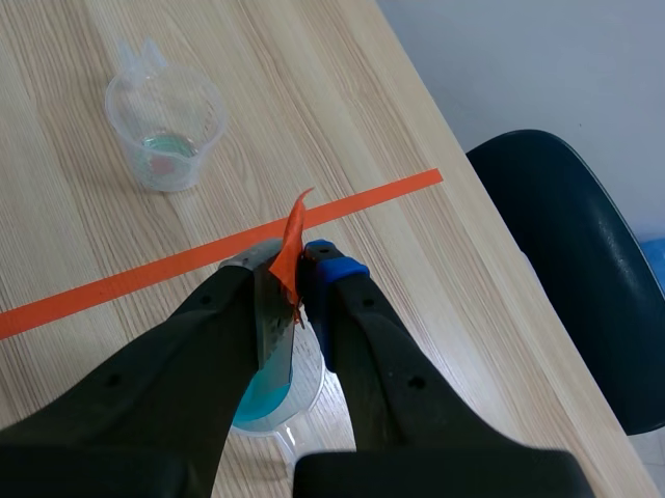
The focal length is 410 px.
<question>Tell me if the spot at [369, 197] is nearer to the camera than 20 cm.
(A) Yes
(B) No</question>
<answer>B</answer>
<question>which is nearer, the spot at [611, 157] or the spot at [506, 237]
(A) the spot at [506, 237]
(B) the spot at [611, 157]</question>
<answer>A</answer>
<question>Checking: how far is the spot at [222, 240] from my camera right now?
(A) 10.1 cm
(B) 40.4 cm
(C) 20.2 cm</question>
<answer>B</answer>
